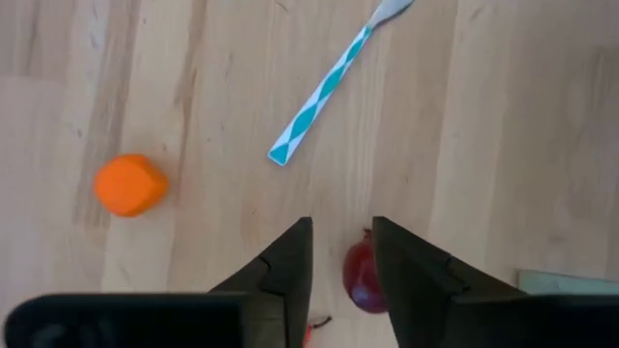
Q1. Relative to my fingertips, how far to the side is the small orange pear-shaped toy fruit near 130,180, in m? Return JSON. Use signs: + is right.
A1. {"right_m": -0.126}

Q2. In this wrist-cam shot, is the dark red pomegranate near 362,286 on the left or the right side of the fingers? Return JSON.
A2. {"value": "right"}

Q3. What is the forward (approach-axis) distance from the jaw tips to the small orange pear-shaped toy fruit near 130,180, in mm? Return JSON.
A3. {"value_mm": 88}

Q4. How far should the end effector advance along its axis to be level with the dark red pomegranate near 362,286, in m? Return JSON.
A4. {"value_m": 0.061}

